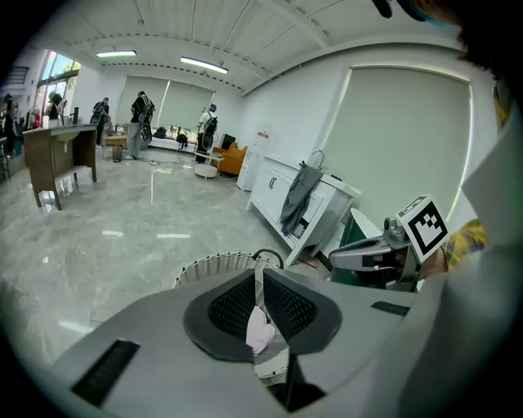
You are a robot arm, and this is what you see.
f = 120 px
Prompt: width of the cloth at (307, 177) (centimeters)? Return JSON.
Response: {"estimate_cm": 17.7}

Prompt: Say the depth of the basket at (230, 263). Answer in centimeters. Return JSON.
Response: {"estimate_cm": 45.7}

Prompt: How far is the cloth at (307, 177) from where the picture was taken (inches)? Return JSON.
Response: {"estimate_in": 34.1}

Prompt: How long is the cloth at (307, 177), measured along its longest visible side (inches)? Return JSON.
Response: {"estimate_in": 22.7}

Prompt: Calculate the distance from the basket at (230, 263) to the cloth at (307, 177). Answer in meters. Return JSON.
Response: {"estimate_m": 0.773}

